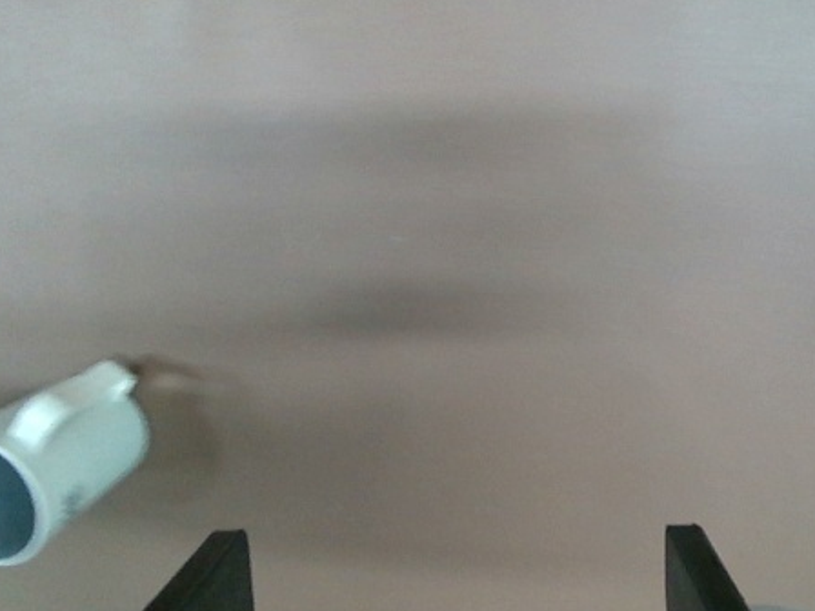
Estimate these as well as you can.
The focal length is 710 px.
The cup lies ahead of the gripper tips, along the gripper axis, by 213 millimeters.
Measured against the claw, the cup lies left.
